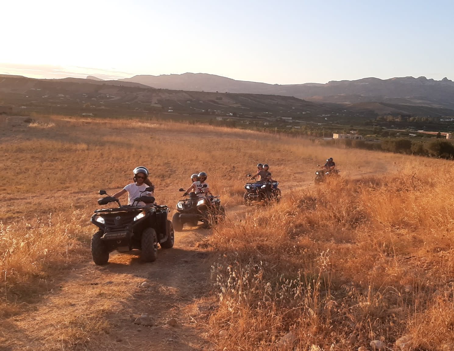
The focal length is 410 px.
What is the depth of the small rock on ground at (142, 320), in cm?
490.2
